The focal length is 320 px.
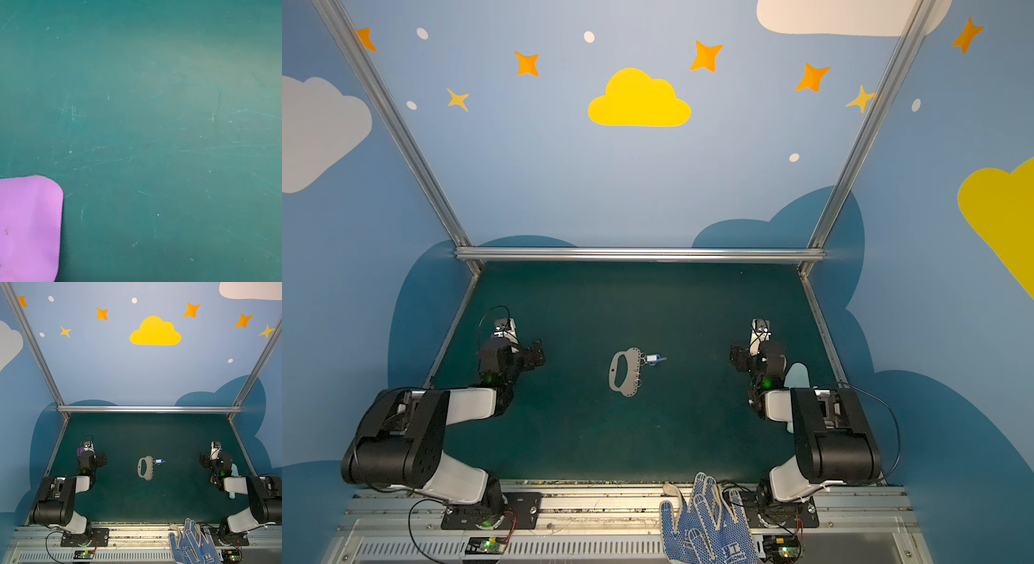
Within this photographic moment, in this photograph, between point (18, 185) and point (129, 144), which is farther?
point (129, 144)

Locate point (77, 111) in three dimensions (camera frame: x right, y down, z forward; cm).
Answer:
(-4.5, -1.8, 23.4)

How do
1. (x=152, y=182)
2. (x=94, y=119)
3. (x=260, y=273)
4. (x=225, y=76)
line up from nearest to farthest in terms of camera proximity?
(x=260, y=273)
(x=152, y=182)
(x=94, y=119)
(x=225, y=76)

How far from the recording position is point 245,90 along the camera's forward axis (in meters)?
0.256

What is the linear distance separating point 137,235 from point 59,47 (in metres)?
0.171

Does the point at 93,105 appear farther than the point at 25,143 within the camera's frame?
Yes

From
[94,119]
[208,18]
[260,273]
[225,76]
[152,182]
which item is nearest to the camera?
[260,273]

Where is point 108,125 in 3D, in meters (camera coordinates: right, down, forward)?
(-0.023, -0.008, 0.227)

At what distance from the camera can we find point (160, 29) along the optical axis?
0.984ft

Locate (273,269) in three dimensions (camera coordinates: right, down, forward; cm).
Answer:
(7.1, 6.5, 16.9)

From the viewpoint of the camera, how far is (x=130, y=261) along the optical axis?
16.8 cm

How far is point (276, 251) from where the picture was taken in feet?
0.575

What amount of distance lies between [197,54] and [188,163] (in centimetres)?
10.9

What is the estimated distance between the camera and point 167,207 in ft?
0.621

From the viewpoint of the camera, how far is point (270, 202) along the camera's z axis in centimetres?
19.5

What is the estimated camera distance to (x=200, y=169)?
20.7cm

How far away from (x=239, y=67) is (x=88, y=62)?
12.3 cm

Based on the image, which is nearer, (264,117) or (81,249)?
(81,249)

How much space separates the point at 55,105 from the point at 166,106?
0.081 meters

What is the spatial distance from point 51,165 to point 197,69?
0.139m

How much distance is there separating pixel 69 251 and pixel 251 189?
4.50 inches

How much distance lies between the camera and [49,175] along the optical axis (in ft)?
0.655

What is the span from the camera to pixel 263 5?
1.087 feet
